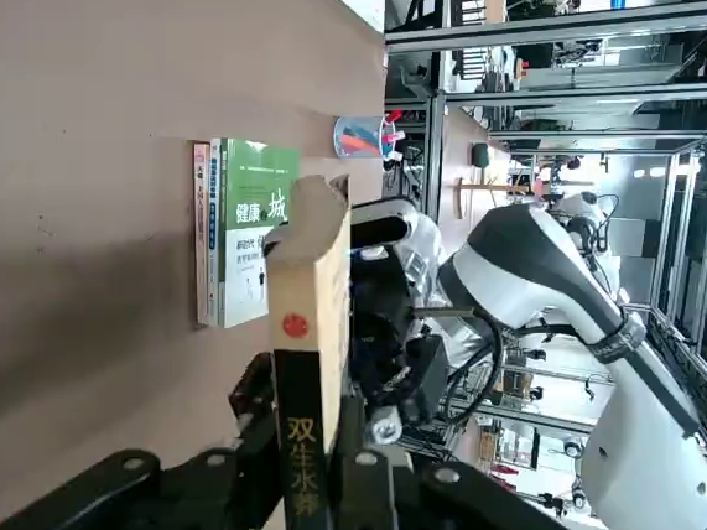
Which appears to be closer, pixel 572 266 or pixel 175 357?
pixel 572 266

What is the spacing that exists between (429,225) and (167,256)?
1.082 feet

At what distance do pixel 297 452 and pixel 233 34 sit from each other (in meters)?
0.647

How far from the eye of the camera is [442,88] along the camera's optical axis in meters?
1.774

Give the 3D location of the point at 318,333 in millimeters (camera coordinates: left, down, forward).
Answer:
(7, 14, 99)

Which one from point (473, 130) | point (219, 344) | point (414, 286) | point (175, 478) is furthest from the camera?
point (473, 130)

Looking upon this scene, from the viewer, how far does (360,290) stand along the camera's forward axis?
0.335 metres

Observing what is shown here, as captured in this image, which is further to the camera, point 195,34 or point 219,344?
point 219,344

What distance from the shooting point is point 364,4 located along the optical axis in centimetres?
102.3

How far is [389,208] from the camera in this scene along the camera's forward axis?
1.196ft

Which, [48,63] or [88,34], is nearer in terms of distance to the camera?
[48,63]

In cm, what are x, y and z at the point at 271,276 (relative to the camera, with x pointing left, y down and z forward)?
(1.6, 0.2, 9.5)

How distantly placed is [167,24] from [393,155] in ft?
1.667

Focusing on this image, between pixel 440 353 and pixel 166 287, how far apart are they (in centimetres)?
36.8

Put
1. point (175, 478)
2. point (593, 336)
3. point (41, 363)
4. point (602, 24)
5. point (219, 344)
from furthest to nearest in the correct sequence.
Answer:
point (602, 24)
point (219, 344)
point (41, 363)
point (593, 336)
point (175, 478)

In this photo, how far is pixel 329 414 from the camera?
0.113 meters

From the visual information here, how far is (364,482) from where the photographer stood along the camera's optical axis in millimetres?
98

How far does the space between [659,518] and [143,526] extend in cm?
46.4

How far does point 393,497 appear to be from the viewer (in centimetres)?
9.5

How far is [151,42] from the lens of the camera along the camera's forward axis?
1.666 feet

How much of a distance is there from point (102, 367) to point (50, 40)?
0.310 metres

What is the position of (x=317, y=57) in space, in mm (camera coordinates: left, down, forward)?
(64, -368, 850)

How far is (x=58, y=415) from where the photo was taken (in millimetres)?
446
